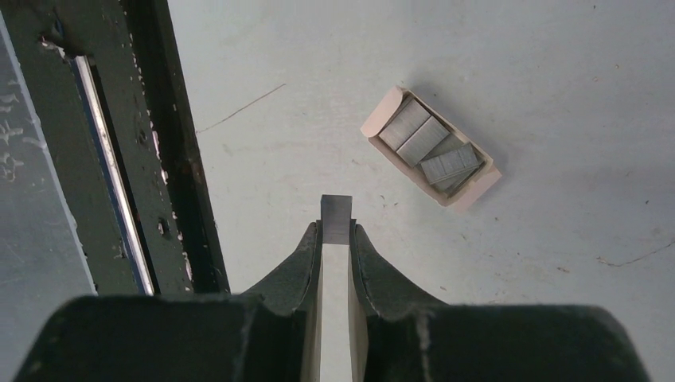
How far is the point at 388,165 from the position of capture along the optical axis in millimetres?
192

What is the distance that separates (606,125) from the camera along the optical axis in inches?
5.96

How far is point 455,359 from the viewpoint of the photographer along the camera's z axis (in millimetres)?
30

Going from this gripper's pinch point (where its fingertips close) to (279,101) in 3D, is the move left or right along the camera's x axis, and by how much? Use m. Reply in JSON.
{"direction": "left", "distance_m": 0.034}

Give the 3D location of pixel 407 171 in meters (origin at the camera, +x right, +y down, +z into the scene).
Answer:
(0.035, -0.010, 0.179)

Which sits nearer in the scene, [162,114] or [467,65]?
[467,65]

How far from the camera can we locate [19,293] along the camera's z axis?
374 millimetres

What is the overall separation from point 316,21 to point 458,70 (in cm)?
7.8

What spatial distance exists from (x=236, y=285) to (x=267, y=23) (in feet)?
0.602

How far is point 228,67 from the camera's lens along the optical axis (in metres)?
0.208

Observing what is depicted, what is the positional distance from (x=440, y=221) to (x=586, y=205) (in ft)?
0.226

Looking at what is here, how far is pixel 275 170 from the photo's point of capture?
0.716 feet

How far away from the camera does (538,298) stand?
0.185 m

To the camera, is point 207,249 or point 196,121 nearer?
point 196,121

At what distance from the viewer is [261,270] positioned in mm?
248

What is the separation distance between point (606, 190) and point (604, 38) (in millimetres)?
67

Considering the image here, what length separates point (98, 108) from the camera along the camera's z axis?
0.253m

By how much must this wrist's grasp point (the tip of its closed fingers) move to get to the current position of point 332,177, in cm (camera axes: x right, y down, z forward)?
(-0.3, -2.5, 5.7)

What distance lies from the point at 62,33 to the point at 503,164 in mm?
302

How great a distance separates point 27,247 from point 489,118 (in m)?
0.433

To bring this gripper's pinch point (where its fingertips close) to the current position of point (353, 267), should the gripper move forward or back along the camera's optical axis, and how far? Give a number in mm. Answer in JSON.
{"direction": "back", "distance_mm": 55}

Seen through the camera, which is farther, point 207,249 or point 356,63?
point 207,249

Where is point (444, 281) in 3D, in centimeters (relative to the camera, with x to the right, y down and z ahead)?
(6.1, 5.3, 20.1)

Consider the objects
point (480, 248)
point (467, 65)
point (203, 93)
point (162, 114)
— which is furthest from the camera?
point (162, 114)

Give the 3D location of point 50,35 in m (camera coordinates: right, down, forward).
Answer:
(-0.206, -0.111, 0.242)

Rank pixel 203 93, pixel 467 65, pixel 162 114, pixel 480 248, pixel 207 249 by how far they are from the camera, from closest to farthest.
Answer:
1. pixel 467 65
2. pixel 480 248
3. pixel 203 93
4. pixel 162 114
5. pixel 207 249

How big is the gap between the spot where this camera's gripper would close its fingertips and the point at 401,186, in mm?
60
